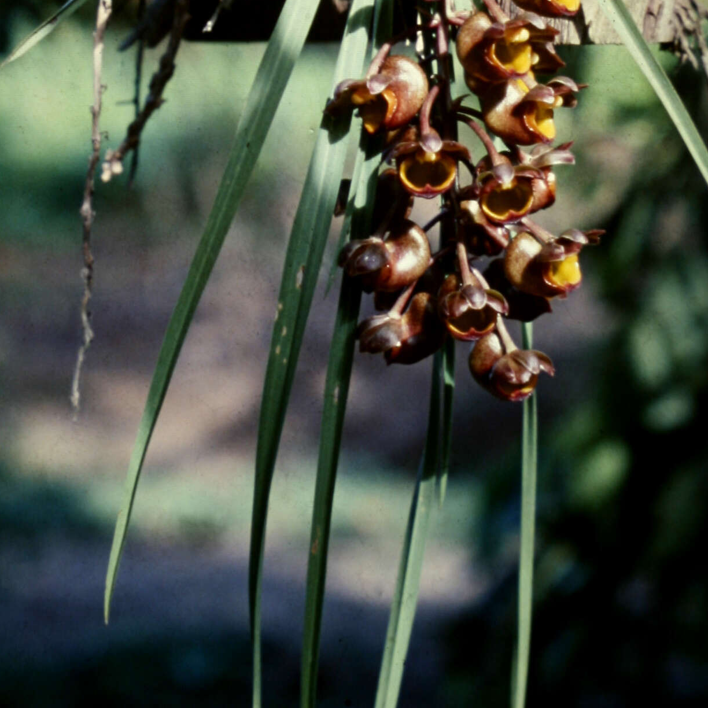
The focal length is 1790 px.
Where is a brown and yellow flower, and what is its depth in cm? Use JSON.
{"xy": [504, 48], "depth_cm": 48.6}
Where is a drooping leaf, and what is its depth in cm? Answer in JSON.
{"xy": [368, 168], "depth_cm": 51.1}
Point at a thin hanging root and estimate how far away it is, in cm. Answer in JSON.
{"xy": [100, 29], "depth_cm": 57.7}
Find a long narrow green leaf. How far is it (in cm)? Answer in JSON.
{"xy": [309, 276], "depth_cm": 50.1}
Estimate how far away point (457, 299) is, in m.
0.482
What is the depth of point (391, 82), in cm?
48.5
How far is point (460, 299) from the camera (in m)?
0.482
